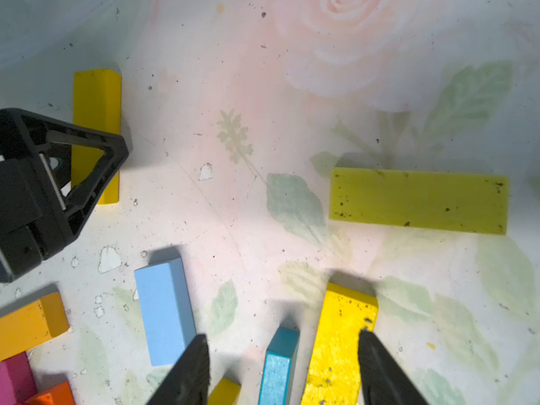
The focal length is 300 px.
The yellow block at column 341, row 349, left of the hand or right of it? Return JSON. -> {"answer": "right"}
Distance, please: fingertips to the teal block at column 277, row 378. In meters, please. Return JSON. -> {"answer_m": 0.089}
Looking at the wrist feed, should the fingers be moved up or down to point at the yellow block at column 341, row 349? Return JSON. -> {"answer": "down"}
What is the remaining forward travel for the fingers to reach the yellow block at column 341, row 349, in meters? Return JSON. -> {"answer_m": 0.047}
